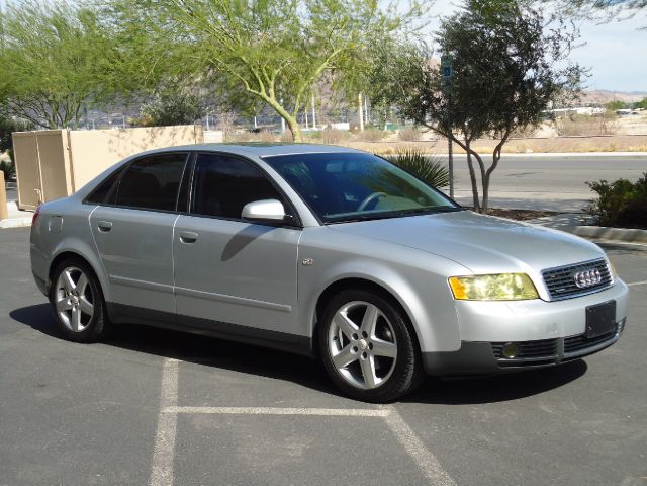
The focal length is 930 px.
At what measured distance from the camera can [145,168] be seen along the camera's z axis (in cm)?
734

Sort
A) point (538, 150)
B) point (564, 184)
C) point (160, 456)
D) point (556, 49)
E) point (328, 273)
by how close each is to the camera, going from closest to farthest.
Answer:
point (160, 456) < point (328, 273) < point (556, 49) < point (564, 184) < point (538, 150)

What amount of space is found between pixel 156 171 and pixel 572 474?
4.06 meters

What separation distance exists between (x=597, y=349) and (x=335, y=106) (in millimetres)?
18905

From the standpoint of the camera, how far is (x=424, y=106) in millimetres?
16781

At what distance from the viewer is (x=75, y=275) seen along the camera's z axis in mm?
7648

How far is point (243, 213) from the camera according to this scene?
6.04m

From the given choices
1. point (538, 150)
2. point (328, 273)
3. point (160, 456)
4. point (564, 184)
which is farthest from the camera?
point (538, 150)

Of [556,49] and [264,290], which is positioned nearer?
[264,290]

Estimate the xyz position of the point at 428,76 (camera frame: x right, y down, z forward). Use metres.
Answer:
(1.87, -2.98, 16.58)

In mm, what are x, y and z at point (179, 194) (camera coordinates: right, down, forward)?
(-1077, -359, 6930)

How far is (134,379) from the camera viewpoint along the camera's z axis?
21.3 ft

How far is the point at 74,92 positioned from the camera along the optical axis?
30.6 metres

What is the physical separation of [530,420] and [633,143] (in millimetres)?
44102

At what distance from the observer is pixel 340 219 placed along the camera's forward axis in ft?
20.3

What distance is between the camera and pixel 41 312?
8.99 m

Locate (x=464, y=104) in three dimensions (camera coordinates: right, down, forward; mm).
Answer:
(2425, -2372, 15930)

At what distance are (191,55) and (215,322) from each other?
48.8 ft

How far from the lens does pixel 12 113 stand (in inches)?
1439

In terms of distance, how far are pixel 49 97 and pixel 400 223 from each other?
93.3ft

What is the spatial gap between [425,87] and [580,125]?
45.8 metres

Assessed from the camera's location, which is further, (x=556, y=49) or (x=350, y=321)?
(x=556, y=49)

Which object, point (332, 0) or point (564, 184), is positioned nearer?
point (332, 0)
